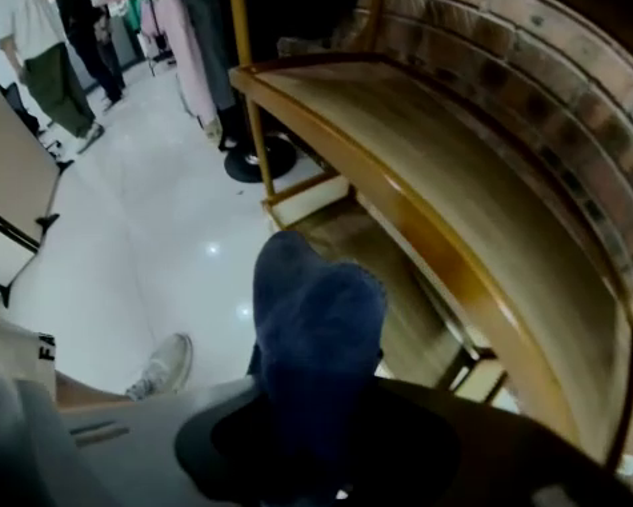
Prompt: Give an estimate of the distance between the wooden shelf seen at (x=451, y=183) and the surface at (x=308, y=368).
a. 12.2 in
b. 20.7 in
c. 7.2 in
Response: c

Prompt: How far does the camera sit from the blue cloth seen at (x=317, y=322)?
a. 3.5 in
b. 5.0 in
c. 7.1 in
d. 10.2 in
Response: a

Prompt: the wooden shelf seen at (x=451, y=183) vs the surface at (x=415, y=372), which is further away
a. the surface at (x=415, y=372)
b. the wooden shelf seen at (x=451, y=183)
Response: a

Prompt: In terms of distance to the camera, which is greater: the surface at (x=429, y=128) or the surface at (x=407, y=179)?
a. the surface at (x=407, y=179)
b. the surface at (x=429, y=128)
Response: b

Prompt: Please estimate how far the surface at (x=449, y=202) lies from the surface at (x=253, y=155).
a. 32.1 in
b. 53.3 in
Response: a

